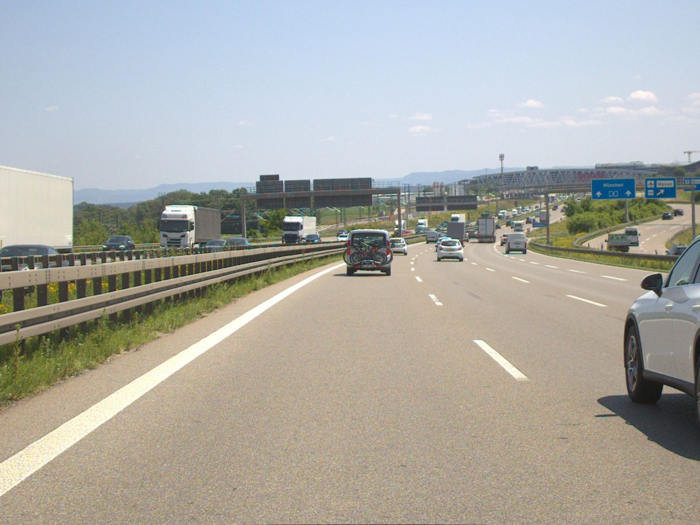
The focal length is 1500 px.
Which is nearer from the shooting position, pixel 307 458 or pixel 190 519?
pixel 190 519

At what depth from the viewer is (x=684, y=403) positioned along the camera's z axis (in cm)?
1233

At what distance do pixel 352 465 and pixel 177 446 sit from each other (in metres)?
1.54

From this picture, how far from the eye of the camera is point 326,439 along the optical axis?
11401 millimetres

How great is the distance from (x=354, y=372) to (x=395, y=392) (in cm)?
213

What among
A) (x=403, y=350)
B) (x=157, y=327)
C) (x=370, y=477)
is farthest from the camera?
(x=157, y=327)

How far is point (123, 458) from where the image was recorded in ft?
33.9

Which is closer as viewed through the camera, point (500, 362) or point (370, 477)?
point (370, 477)

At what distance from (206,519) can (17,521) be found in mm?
996

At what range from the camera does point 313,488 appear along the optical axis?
9126mm

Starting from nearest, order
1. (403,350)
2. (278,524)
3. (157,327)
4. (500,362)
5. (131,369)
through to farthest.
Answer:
(278,524) < (131,369) < (500,362) < (403,350) < (157,327)

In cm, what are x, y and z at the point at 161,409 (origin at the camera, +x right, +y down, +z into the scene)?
(-165, 128, 1313)

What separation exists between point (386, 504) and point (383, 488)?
1.74 feet

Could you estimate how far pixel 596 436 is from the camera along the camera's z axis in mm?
11572

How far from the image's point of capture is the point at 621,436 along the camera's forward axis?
11.6m

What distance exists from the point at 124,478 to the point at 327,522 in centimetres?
186

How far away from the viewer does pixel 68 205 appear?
58.6 m

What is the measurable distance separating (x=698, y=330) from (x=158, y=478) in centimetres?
460

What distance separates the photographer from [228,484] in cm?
926

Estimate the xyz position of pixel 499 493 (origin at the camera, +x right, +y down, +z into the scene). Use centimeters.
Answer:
(90, 139, 905)

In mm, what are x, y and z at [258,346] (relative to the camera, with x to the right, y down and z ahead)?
(-1252, 1149, 20616)

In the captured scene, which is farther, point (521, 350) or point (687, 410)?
point (521, 350)

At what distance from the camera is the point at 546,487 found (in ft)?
30.2
